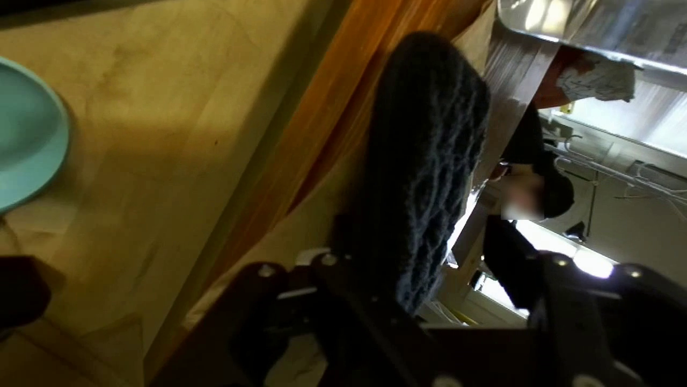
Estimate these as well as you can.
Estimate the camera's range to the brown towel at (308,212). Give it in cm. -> 15.8 centimeters
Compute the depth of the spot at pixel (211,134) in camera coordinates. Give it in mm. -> 295 millimeters
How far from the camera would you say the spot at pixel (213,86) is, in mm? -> 278 millimeters
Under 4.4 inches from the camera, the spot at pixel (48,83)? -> no
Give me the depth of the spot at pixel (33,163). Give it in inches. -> 7.8 inches
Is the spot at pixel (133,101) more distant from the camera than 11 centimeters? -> yes
